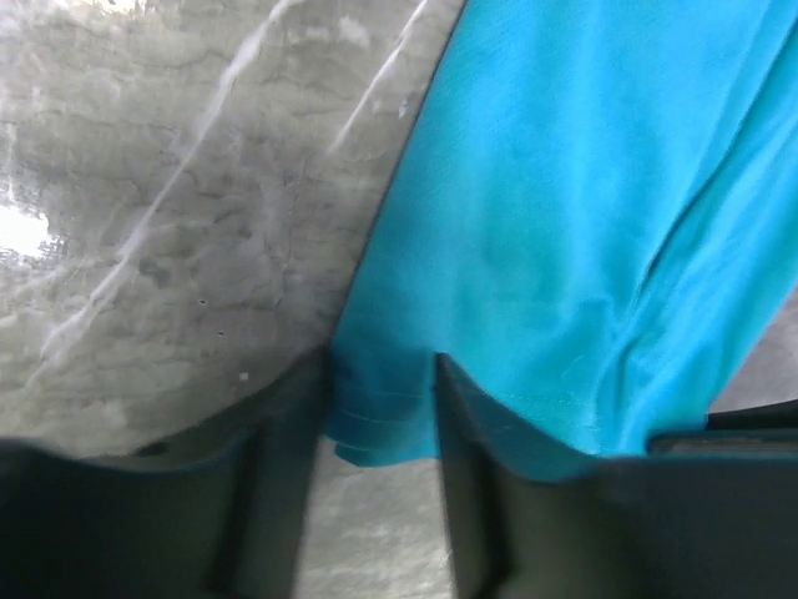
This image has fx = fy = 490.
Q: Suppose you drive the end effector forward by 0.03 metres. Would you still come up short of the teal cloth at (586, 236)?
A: yes
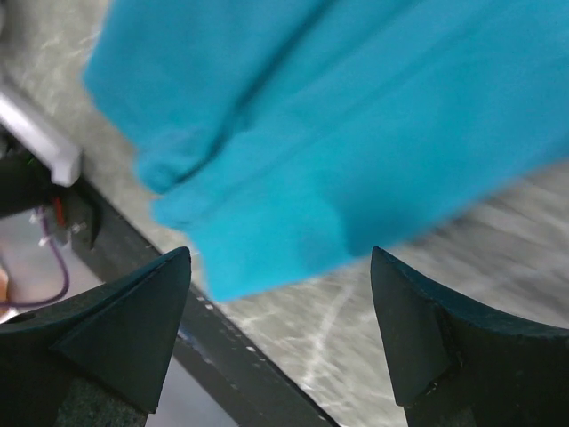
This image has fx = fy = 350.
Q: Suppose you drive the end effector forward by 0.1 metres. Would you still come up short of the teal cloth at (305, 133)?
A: no
